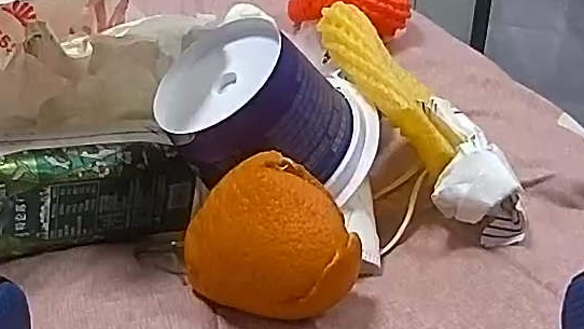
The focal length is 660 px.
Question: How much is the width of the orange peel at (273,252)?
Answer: About 58 mm across.

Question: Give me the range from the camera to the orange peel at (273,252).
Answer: The camera is 214 mm from the orange peel at (273,252).

